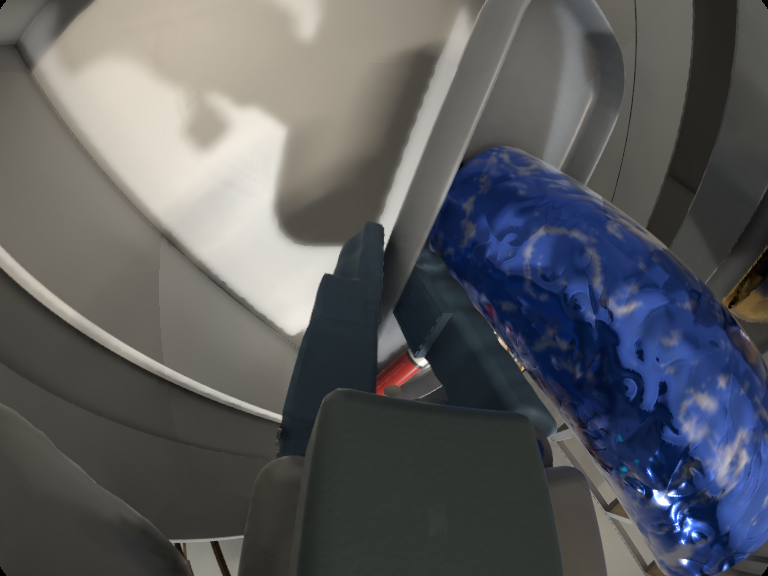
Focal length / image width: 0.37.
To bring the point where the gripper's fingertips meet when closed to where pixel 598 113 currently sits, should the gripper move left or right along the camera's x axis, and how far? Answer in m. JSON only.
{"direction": "right", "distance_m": 0.136}

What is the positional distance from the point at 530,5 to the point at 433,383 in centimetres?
27.8

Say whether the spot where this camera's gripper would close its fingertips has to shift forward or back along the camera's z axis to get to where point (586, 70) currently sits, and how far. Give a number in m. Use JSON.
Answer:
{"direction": "back", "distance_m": 0.047}

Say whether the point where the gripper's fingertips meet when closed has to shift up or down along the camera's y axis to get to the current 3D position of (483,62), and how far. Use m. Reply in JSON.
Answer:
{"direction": "up", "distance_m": 0.059}

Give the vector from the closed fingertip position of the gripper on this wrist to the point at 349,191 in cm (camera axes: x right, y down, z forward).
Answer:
(-3.0, -7.7, 12.1)

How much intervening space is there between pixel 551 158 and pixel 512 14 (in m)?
0.10

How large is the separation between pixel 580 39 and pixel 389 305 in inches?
7.21

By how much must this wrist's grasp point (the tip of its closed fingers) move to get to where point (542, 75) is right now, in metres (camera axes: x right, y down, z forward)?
(0.082, -0.086, -0.051)

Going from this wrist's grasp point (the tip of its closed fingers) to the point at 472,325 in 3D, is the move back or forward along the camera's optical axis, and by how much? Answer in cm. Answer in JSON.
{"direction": "back", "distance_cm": 4.9}

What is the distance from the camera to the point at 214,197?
20.9cm

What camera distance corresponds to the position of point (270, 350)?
303 mm

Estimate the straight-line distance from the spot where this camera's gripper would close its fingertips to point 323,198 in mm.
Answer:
143

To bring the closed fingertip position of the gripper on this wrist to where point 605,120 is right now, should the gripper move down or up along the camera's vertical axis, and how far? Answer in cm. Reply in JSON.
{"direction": "up", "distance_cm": 8.2}

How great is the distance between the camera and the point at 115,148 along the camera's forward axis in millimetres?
133

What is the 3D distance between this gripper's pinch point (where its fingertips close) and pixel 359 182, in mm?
148

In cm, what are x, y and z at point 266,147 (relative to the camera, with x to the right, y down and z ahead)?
(-9.7, -11.6, 20.4)

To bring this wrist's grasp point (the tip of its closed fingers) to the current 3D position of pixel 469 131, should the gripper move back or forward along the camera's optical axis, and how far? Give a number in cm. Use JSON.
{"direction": "back", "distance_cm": 6.5}

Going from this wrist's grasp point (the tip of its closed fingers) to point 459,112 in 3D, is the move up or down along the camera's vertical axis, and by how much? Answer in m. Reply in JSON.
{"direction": "up", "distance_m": 0.044}

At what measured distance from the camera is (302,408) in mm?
54

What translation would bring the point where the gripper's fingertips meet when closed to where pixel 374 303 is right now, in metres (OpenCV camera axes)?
(0.001, 0.024, -0.062)
